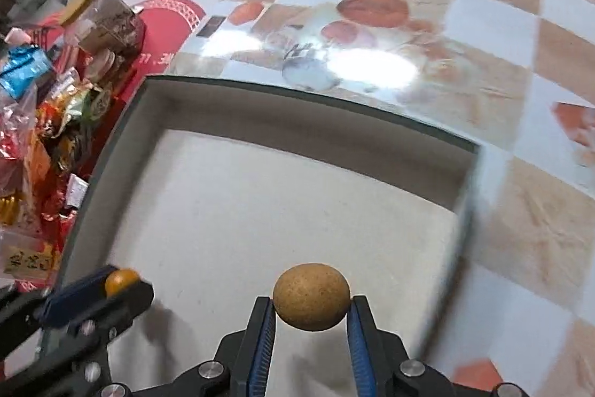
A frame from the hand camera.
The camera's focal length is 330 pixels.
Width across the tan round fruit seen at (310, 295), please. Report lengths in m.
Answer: 0.027 m.
